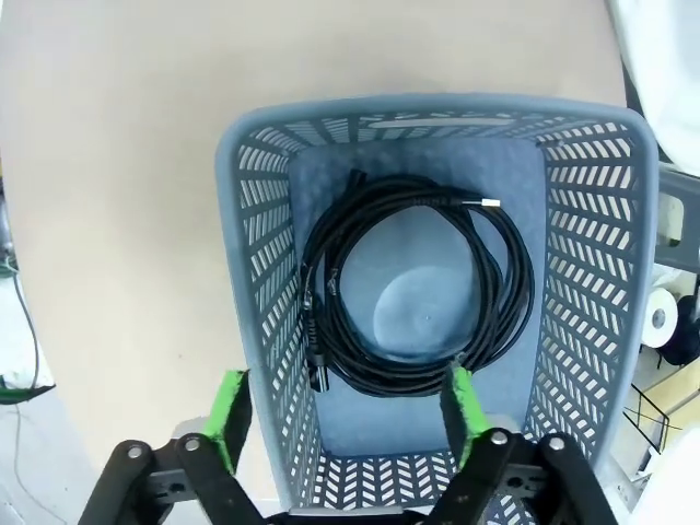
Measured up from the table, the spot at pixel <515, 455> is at 8.8 in.
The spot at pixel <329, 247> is 0.6 in above the table.
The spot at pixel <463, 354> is 0.6 in above the table.
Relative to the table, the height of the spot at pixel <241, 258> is 4.9 in.
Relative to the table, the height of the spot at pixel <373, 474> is 1.1 in.
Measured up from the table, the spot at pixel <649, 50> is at 1.0 in.
